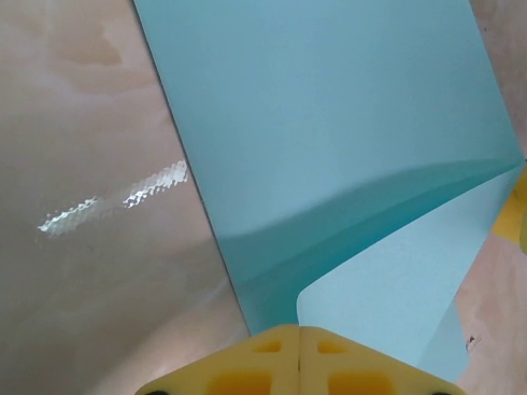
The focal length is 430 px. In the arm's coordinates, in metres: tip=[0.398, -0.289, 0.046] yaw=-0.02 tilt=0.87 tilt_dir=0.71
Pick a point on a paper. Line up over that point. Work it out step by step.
Paper: at (314, 93)
Spot straight below the gripper: (231, 325)
Offset right in the picture ~ 0.028 m
Offset up in the picture ~ 0.070 m
Picture right, in the arm's axes = (cos(yaw), sin(yaw)) = (cos(-0.02), sin(-0.02)) = (1.000, -0.020)
Picture up, in the arm's axes = (-sin(yaw), cos(yaw)) = (0.020, 1.000)
Move = offset right * picture right + offset up * picture up = 0.028 * (1.000, -0.020) + 0.070 * (0.020, 1.000) = (0.029, 0.069) m
Goal = tip + move = (0.398, -0.289) + (0.029, 0.069) = (0.427, -0.220) m
Distance to move = sqrt(0.029**2 + 0.069**2) = 0.075 m
Lined up before the move (within 0.02 m)? 0.075 >= 0.02, so no
